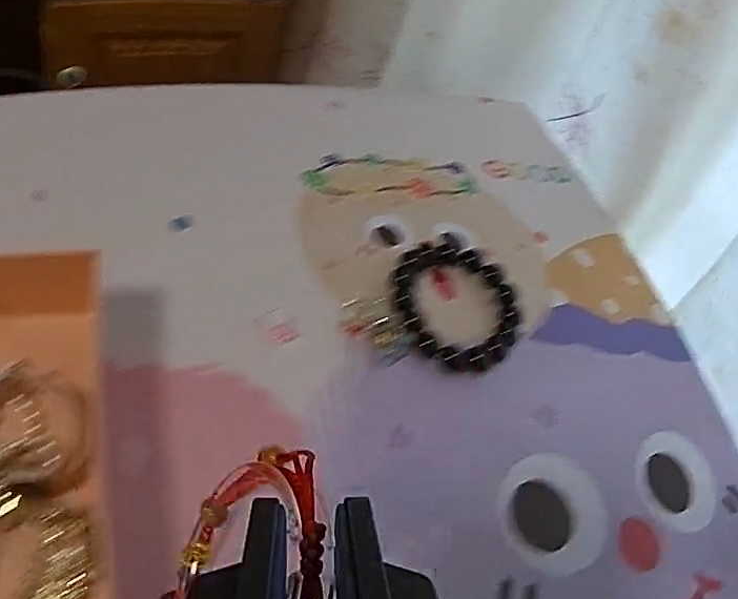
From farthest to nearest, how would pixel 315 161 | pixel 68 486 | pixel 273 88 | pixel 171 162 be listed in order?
pixel 273 88 > pixel 315 161 > pixel 171 162 > pixel 68 486

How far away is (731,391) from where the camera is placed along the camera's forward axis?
1.314 feet

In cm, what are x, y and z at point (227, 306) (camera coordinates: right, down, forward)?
(-7.5, 0.3, 34.0)

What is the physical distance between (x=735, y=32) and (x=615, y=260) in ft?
0.65

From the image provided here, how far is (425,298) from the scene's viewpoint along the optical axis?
0.39 m

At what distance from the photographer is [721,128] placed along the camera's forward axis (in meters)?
0.39

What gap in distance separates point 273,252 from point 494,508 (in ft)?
0.62

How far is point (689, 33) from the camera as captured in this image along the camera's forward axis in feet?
1.26

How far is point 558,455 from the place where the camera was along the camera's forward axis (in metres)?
0.34

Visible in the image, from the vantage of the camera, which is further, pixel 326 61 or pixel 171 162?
pixel 326 61

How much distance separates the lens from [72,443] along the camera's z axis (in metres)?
0.26

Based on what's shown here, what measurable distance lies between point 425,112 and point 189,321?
11.33 inches

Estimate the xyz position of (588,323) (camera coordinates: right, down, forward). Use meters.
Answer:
(0.147, 0.014, 0.417)

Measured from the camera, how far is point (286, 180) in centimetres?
41.5

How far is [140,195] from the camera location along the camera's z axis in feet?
1.22

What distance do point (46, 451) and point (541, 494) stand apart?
0.25m

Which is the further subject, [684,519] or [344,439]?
[684,519]

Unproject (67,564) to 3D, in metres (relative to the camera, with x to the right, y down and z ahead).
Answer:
(-0.123, 0.109, 0.230)

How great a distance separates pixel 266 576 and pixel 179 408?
0.702 ft

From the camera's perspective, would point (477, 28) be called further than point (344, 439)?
Yes

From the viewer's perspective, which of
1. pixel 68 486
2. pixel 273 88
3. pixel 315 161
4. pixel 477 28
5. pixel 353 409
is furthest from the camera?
pixel 477 28

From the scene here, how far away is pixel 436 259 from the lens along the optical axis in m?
0.40

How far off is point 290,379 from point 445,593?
0.13 metres
